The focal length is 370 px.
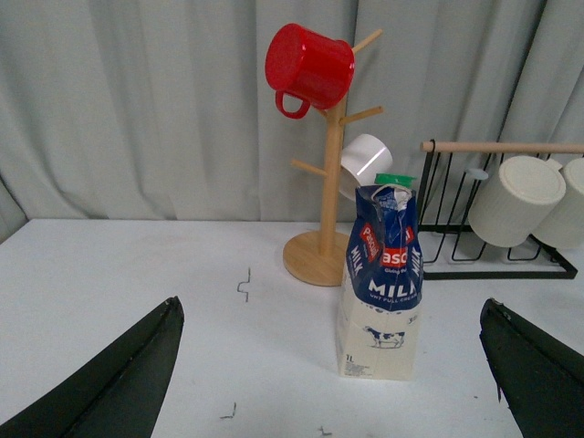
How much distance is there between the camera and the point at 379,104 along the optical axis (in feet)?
1.63

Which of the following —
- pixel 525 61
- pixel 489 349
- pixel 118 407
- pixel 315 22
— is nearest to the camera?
pixel 118 407

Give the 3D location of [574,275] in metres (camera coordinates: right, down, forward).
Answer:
(0.405, 0.073, 0.517)

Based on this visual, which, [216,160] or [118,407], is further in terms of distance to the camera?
[216,160]

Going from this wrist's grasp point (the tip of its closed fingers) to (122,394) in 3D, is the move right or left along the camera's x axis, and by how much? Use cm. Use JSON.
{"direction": "left", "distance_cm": 4.2}

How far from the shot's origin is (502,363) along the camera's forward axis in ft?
0.30

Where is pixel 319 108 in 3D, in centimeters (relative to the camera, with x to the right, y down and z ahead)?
(3.1, -13.0, 40.6)

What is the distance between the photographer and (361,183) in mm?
471

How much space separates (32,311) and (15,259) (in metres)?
0.14

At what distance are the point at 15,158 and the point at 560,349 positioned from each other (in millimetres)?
682

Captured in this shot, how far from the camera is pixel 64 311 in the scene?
1.481 feet

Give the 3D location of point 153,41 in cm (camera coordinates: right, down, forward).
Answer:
(-17.0, -22.6, 44.6)

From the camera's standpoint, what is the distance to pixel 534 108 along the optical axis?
513 mm

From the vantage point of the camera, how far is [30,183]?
582 millimetres

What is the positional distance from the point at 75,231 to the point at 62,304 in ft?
0.60

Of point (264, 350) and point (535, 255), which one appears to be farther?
point (535, 255)

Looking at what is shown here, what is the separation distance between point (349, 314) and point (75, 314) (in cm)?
34.0

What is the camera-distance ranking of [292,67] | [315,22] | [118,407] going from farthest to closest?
[315,22]
[292,67]
[118,407]

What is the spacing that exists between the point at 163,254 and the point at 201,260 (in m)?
0.06

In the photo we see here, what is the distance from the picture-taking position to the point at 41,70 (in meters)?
0.47

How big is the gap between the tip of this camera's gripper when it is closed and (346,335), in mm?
266

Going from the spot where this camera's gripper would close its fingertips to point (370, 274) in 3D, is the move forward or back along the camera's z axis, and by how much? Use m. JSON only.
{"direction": "forward", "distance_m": 0.202}

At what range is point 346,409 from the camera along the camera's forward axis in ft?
1.14

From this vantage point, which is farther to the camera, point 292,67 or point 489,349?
point 292,67

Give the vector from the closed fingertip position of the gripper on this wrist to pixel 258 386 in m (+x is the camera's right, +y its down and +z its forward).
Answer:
(-0.042, 0.142, 0.264)

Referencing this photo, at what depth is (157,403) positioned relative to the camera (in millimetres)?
87

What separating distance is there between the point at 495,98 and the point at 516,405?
52.8 cm
